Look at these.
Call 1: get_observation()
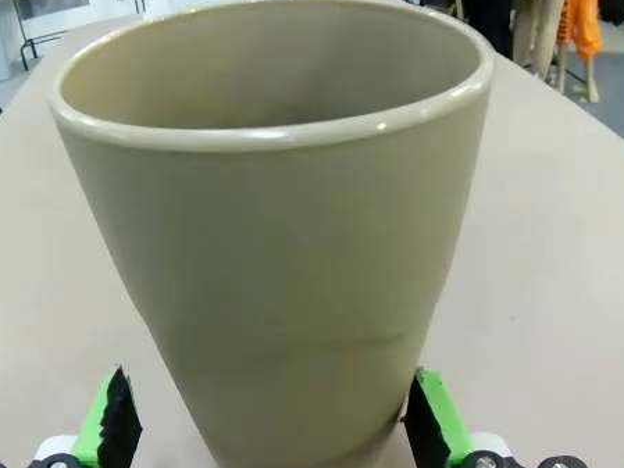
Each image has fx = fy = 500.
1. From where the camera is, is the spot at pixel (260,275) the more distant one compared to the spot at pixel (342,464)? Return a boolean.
False
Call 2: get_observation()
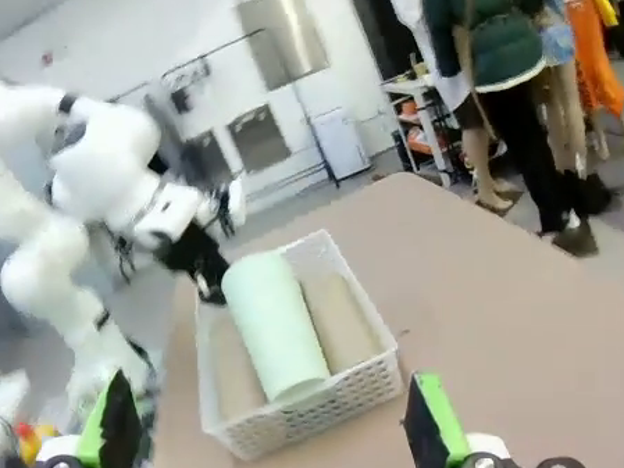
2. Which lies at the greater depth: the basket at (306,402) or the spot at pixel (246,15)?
spot at pixel (246,15)
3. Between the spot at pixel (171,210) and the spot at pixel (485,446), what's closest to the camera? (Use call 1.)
spot at pixel (171,210)
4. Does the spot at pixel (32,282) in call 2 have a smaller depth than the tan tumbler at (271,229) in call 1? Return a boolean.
False
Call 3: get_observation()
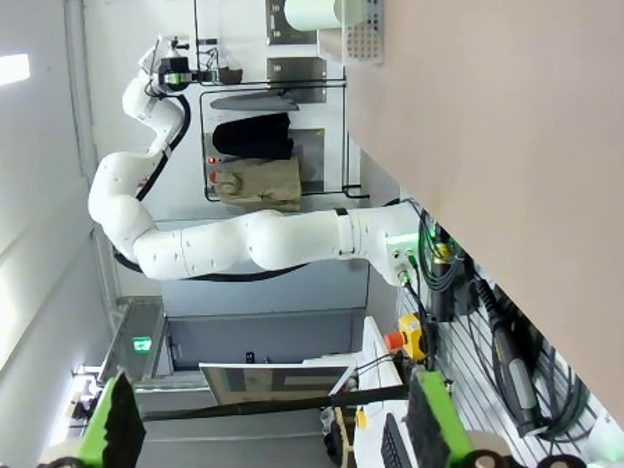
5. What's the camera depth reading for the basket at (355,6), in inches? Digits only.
32.4
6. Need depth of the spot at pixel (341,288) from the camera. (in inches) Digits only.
180.8
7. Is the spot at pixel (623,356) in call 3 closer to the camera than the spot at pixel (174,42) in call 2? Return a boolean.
True
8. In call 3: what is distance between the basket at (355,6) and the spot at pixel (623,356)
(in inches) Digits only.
28.5
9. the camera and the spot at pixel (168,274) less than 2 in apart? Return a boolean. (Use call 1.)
False
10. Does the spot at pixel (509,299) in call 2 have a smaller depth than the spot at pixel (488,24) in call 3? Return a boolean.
False
